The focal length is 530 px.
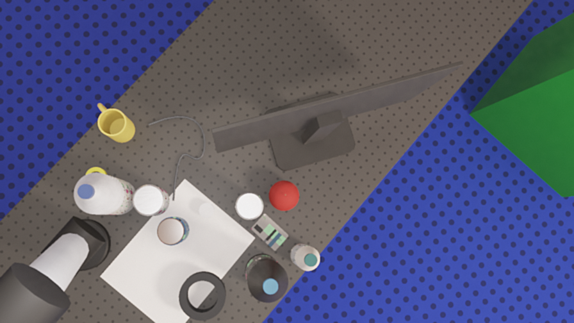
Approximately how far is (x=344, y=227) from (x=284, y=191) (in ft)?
2.438

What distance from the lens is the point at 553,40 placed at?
184.6cm

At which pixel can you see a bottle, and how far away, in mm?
(266, 278), 1075 mm

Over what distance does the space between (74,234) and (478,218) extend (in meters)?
1.510

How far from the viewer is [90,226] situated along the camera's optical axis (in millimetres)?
1264

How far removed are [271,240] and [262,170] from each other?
0.602ft

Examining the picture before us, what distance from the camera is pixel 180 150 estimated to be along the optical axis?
1.371 m

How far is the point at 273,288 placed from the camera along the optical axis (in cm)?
105.3

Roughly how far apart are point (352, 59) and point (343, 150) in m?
0.255

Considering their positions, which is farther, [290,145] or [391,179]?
[391,179]

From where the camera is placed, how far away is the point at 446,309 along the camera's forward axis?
2.009 m

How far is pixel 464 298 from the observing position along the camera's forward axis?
6.631 ft

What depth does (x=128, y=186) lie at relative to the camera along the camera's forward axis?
1.277 m

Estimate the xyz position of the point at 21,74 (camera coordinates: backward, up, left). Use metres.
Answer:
(-1.939, 0.320, 0.978)

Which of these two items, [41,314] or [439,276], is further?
[439,276]

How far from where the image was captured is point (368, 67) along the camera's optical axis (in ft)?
4.745

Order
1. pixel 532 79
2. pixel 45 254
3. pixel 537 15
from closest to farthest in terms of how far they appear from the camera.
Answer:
pixel 45 254, pixel 532 79, pixel 537 15

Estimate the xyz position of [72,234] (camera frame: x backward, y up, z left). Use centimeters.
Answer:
(-117.7, -16.3, 48.0)
